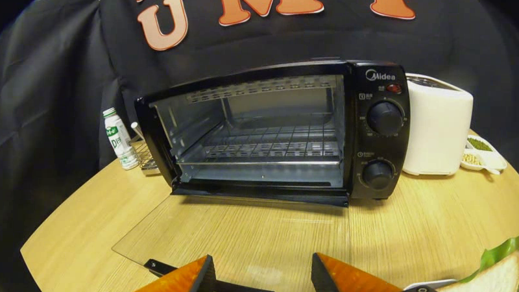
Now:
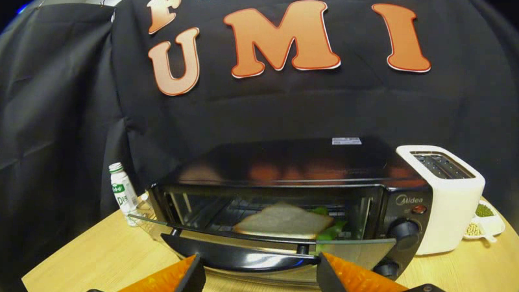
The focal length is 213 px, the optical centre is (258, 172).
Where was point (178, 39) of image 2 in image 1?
[165, 1]
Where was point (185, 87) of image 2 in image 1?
[174, 41]
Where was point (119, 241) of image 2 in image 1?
[114, 184]
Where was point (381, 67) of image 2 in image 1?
[365, 12]
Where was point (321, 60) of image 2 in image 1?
[305, 5]
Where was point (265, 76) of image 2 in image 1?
[251, 22]
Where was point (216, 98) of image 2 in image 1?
[205, 46]
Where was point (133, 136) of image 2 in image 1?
[127, 94]
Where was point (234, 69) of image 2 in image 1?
[221, 19]
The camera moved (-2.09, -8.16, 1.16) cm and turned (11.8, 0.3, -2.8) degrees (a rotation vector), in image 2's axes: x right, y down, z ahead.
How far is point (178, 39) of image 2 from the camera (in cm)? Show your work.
Match in image 1: (165, 1)
Lens distortion: too large to triangulate
Depth by eye ≈ 61.0 cm
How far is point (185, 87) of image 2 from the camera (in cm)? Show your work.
Match in image 1: (174, 41)
Lens distortion: too large to triangulate
Depth by eye ≈ 68.5 cm
